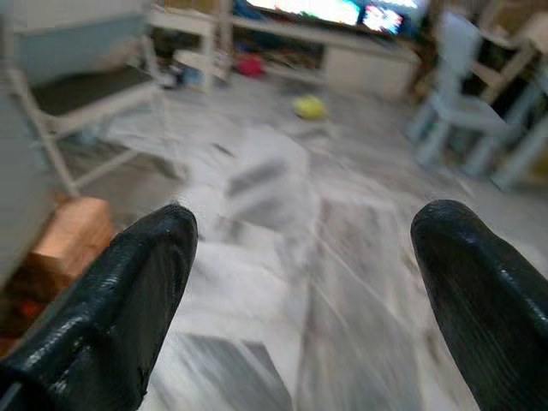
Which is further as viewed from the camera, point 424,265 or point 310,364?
point 310,364

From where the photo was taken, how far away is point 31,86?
890mm

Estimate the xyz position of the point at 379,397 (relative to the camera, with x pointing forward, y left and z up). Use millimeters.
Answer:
(841, -256, -471)

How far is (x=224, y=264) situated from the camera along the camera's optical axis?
3.507ft

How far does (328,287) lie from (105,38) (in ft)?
3.080

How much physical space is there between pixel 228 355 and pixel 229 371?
3.7 centimetres

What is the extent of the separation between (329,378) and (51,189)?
0.816 metres

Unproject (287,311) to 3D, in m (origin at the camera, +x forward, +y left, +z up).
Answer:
(0.976, -0.038, -0.304)

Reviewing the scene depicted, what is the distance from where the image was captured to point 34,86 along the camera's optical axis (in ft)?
2.935

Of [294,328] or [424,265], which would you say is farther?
[294,328]

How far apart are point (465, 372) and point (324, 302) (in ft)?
3.204

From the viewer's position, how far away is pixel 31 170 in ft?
2.554

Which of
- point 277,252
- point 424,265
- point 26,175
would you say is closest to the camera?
point 424,265

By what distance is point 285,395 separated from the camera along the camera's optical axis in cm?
81.9

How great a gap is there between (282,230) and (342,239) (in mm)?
210

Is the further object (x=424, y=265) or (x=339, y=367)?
(x=339, y=367)

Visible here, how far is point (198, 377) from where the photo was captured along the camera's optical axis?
2.688 ft

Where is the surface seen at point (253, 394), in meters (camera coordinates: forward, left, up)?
(0.812, 0.046, -0.447)

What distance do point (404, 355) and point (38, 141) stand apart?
1196 millimetres

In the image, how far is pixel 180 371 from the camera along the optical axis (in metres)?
0.823

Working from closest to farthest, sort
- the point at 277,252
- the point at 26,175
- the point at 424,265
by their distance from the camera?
1. the point at 424,265
2. the point at 26,175
3. the point at 277,252

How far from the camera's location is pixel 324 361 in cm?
88.7

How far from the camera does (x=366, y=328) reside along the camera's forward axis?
974 millimetres
